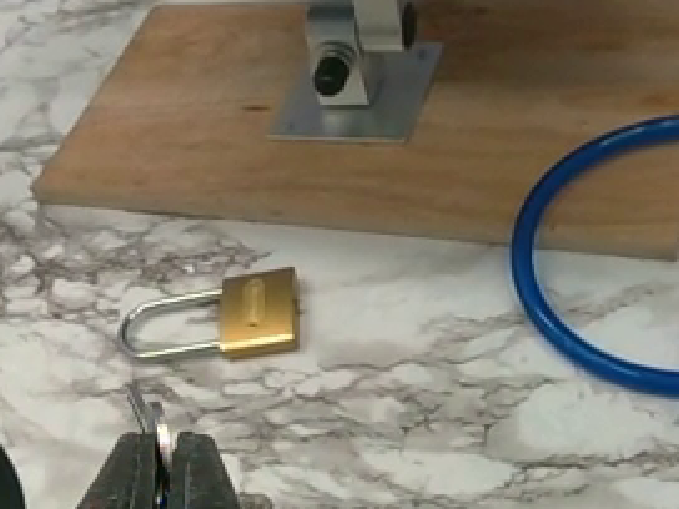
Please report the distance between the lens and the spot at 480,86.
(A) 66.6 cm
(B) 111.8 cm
A
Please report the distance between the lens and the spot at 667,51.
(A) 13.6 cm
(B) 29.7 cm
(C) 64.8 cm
C
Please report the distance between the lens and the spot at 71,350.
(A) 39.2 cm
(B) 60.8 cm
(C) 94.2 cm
B
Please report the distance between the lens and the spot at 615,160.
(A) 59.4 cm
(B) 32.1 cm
A
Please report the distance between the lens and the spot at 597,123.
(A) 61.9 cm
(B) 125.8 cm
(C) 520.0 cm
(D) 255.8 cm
A
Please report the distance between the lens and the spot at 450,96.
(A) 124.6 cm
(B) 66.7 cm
B
